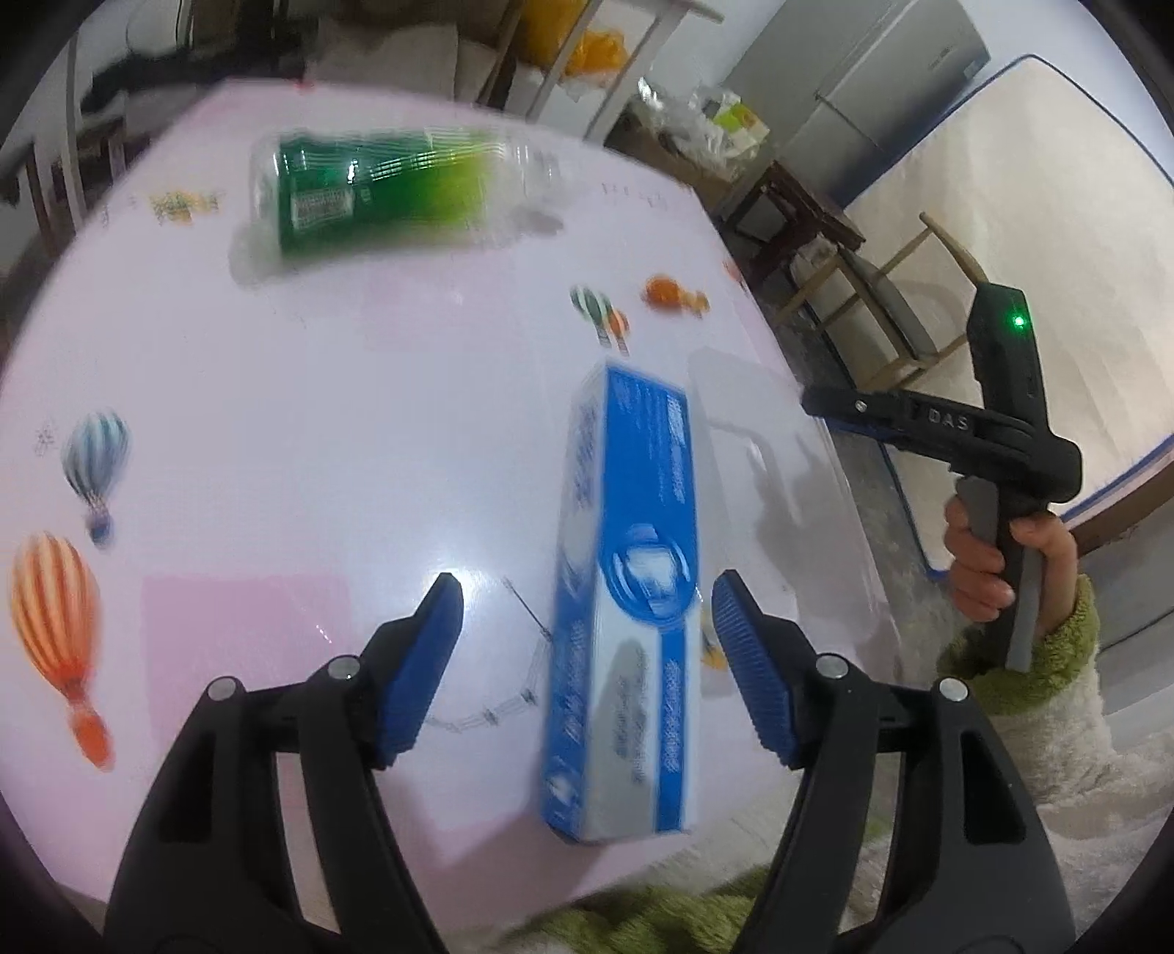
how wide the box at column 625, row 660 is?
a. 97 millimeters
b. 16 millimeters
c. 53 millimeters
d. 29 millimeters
c. 53 millimeters
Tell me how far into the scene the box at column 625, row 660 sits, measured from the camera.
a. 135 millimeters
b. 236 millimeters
a. 135 millimeters
